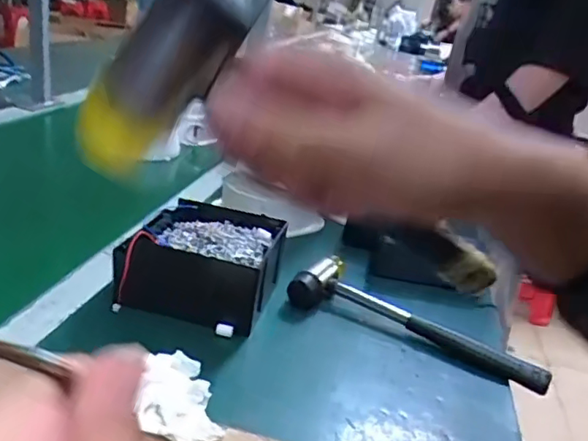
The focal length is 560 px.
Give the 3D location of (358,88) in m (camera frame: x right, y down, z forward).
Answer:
(0.025, -0.050, 0.214)

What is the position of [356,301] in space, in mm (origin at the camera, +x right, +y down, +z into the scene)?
(64, 84, 580)

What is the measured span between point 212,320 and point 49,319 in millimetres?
142

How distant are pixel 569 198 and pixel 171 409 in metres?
0.29

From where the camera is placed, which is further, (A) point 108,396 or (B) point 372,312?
(B) point 372,312

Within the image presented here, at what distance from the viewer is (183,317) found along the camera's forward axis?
523 millimetres

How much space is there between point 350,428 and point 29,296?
1.03 m

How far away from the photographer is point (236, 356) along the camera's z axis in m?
0.50

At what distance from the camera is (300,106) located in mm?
221

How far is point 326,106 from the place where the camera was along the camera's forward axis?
0.723 ft

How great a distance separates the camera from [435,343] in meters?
0.54

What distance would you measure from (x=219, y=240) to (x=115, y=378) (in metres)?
0.41

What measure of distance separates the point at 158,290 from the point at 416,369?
0.816ft

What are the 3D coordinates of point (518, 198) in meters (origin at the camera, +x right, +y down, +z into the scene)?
(0.096, -0.009, 0.240)

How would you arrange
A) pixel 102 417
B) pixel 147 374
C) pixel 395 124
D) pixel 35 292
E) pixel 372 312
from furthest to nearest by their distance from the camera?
pixel 35 292
pixel 372 312
pixel 147 374
pixel 395 124
pixel 102 417

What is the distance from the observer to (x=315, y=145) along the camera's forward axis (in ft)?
0.73

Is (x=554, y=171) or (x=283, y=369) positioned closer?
(x=554, y=171)

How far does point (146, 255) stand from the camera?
0.51 meters

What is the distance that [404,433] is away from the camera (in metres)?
0.43

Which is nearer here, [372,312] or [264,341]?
[264,341]

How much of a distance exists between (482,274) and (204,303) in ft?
0.88

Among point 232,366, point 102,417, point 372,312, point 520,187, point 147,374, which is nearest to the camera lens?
point 102,417

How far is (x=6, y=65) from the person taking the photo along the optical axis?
1.28 m
